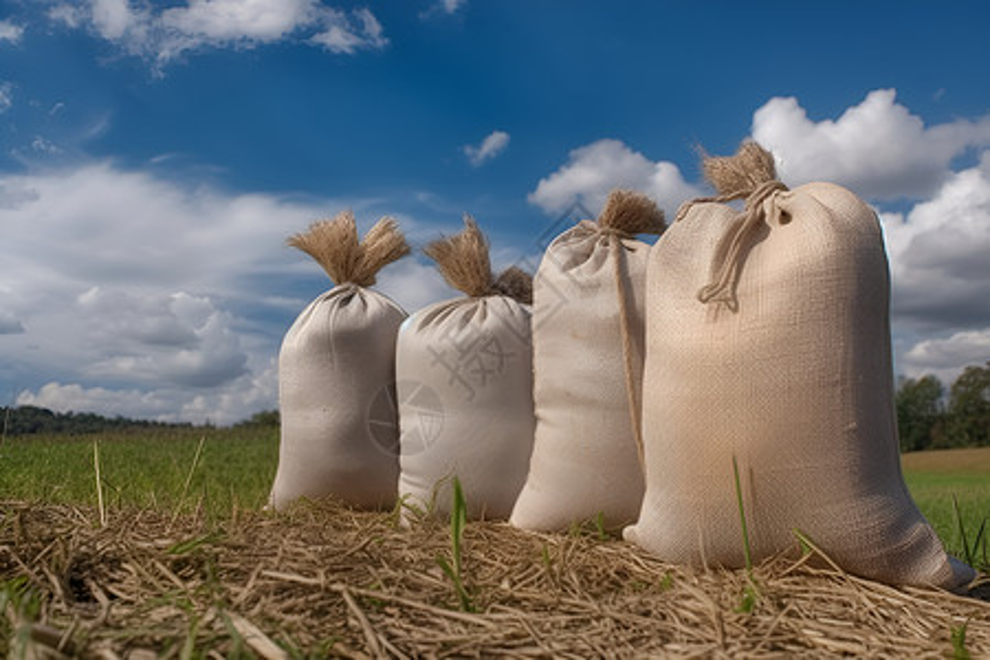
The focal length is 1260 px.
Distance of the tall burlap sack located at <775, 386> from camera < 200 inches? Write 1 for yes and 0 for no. 1
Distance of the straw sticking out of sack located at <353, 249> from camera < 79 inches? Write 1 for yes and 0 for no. 0
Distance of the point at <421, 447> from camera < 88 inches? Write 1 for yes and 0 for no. 0
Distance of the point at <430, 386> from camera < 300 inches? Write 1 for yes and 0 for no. 1
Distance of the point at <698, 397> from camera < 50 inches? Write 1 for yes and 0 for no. 0
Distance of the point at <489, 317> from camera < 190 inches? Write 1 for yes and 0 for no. 1
